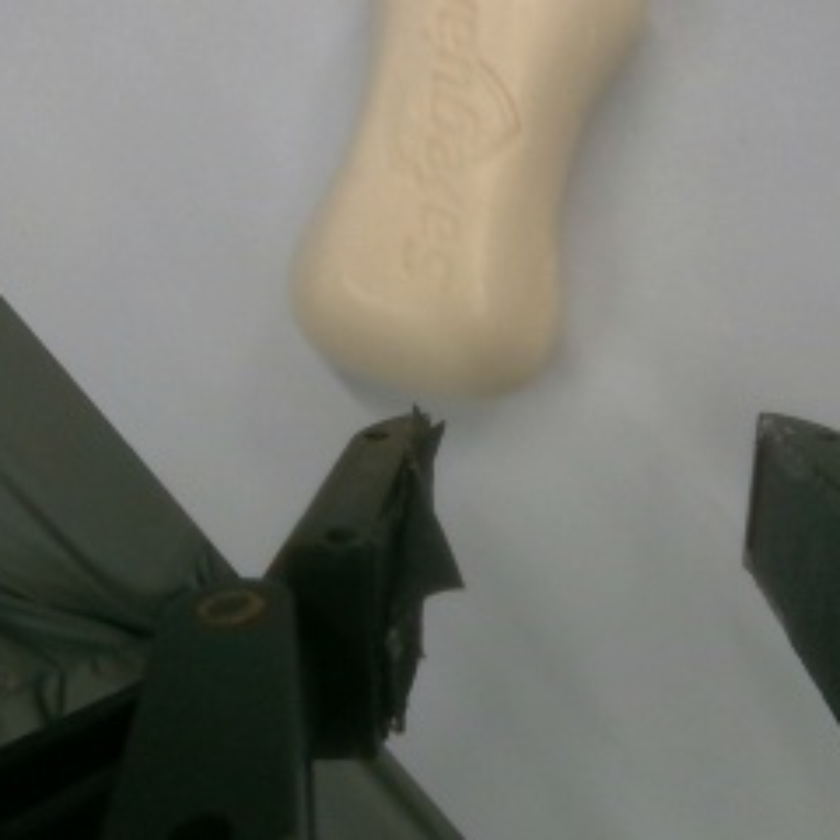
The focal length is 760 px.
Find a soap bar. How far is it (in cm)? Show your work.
Location: (425, 271)
Opposite edges: (353, 148), (558, 206)
Span in the image = sqrt((558 - 353)**2 + (206 - 148)**2) = 213 px
True span ~ 3.7 cm
Depth = focal length * true span / span in the image = 760 * 3.7 / 213 = 13.2 cm
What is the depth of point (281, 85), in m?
0.157
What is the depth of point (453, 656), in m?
0.163
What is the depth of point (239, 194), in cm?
16.0
